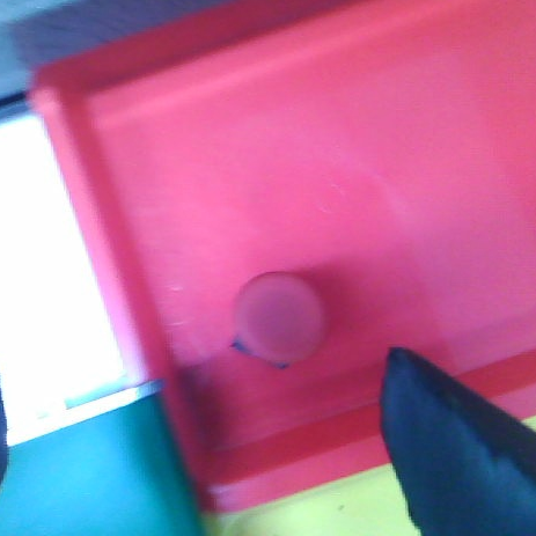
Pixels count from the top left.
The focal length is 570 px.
the red tray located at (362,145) offset from fingertips ... 3.6 inches right / 0.4 inches up / 8.7 inches forward.
